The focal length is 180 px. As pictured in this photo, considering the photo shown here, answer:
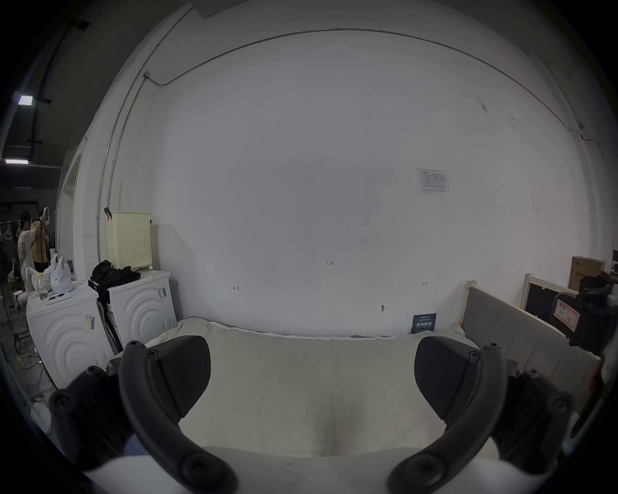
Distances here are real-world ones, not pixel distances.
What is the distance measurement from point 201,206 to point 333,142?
100.8 centimetres

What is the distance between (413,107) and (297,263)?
52.56 inches

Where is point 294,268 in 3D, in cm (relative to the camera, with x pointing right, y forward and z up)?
(-8.7, 110.0, -12.5)

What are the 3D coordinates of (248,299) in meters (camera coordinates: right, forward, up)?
(-0.413, 1.171, -0.352)

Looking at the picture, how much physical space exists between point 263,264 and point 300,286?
0.899ft

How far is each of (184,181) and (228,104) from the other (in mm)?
712

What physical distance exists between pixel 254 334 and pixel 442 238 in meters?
1.320

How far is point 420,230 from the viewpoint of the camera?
38.12 inches

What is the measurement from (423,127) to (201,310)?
2.107 m

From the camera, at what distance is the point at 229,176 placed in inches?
43.80

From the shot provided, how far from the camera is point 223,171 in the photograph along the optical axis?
1117 millimetres

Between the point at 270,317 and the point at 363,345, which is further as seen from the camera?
the point at 270,317

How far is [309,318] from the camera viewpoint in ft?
3.643

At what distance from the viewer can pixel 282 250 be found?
110.2 cm

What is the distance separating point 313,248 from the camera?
1.072 m

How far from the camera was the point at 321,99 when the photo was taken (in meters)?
0.968

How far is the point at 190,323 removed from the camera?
3.408ft

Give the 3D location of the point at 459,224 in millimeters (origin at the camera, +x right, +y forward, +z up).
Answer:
(959, 915, 150)

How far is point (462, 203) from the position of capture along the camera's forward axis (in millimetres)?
899

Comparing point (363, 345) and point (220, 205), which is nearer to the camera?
point (363, 345)
